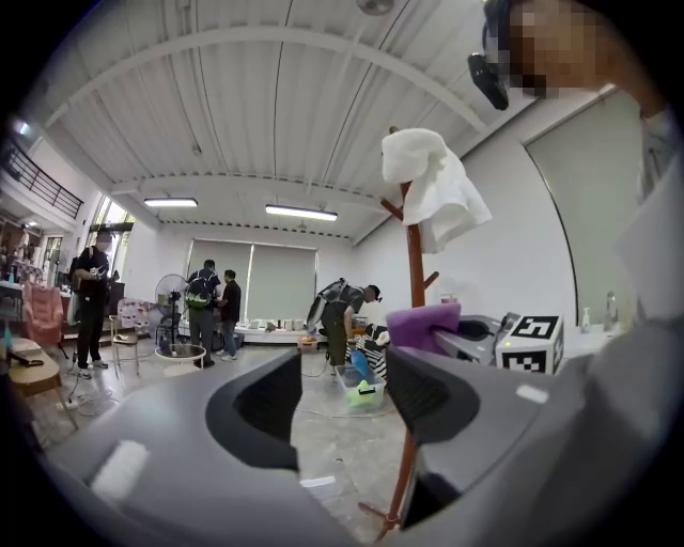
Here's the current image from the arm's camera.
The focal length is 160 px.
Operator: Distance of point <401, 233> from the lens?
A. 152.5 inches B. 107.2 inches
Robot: B. 107.2 inches
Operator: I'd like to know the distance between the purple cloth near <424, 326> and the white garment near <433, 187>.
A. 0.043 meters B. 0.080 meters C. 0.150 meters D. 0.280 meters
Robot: D. 0.280 meters
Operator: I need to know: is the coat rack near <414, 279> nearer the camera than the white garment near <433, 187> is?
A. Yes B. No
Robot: B. No
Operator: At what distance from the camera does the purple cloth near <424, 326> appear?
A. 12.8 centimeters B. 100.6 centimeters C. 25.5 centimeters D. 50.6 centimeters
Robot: C. 25.5 centimeters
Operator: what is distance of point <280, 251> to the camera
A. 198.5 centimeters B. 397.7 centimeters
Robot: B. 397.7 centimeters
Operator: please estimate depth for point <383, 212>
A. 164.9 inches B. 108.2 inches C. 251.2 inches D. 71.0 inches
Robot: B. 108.2 inches
